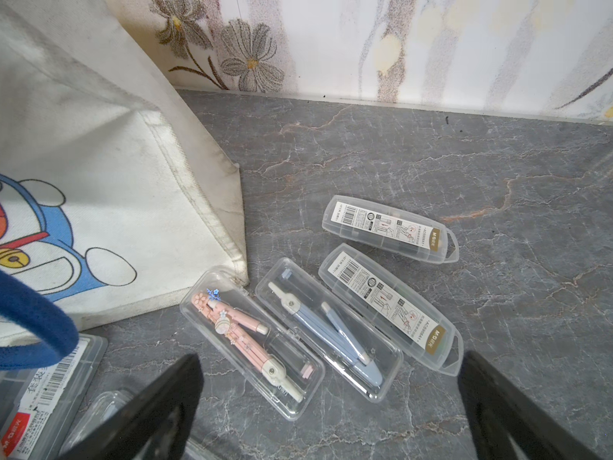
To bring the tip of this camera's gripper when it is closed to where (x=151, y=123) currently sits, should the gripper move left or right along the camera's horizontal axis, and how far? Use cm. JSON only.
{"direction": "left", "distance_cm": 8.8}

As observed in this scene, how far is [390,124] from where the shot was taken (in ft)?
1.186

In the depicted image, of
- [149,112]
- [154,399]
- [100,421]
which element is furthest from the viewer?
[100,421]

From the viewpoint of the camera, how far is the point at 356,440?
0.203 m

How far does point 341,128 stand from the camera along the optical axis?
36.4 cm

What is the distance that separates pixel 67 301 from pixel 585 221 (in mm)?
519

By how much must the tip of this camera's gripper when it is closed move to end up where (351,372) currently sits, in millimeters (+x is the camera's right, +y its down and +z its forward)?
(32, 65, 126)

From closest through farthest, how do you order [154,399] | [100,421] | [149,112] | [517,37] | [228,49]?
[154,399] < [149,112] < [100,421] < [517,37] < [228,49]

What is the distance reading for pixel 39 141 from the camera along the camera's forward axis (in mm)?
123

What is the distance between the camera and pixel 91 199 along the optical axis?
16.9 centimetres

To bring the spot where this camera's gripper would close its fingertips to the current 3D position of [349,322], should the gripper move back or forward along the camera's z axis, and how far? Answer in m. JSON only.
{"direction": "forward", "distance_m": 0.137}

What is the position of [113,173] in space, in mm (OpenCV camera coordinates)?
(-110, -30, 158)

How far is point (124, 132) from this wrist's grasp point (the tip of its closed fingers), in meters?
0.144

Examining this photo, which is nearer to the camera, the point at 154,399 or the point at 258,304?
the point at 154,399

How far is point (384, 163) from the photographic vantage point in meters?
0.328

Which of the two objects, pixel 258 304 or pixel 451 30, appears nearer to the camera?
pixel 258 304

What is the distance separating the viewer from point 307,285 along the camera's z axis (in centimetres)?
25.3

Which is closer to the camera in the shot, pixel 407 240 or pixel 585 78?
pixel 407 240

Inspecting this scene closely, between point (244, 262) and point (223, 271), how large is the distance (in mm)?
21

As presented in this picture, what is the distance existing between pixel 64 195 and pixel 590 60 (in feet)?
1.847

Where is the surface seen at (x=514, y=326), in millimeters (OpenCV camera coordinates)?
(193, 83, 228)

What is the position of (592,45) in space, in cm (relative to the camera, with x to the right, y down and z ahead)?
(36.0, -21.7, 29.3)

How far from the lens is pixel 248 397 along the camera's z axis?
225 mm

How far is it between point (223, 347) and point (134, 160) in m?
0.157

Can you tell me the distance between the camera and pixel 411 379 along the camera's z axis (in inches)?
8.56

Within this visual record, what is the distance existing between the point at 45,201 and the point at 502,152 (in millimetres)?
446

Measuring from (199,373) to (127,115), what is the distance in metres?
0.116
